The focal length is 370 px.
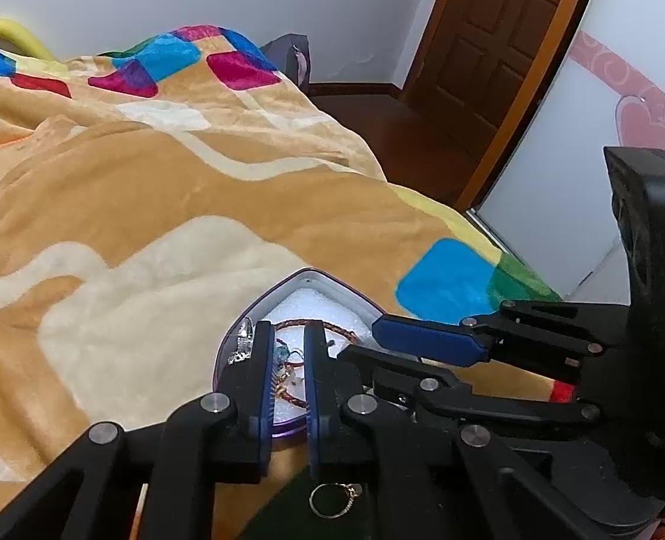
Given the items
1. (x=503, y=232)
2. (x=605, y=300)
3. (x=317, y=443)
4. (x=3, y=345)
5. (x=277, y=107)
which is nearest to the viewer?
(x=317, y=443)

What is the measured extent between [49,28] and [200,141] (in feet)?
3.802

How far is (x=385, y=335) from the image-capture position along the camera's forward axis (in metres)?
0.177

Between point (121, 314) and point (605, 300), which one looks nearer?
point (121, 314)

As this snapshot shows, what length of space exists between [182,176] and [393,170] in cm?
138.5

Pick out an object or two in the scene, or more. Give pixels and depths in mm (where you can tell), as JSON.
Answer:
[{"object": "beaded bracelet", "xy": [285, 354]}, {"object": "brown door", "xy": [502, 6], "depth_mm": 1313}, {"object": "gold ring", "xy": [332, 500]}]

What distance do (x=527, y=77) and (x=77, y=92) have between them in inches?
45.09

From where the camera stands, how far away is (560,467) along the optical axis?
7.6 centimetres

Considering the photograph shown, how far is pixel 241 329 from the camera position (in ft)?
0.570

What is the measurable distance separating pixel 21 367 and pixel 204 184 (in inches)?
7.06

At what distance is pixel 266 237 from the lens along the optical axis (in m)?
0.254

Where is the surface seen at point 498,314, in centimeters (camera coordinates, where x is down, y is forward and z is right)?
(2.3, 16.9, 8.3)

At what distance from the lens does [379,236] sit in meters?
0.277

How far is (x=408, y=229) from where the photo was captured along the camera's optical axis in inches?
11.35

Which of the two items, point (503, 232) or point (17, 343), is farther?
point (503, 232)

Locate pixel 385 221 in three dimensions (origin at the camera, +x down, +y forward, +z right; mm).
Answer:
(-39, 292, 43)

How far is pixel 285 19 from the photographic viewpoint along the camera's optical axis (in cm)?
132.0

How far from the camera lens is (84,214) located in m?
0.198
